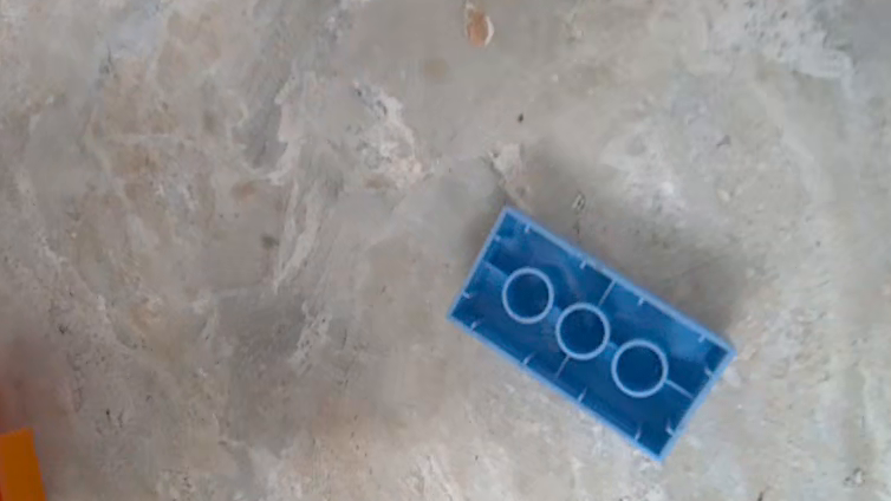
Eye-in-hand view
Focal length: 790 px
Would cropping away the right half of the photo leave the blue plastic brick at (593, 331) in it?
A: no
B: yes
A
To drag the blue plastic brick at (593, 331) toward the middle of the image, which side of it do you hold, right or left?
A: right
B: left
B
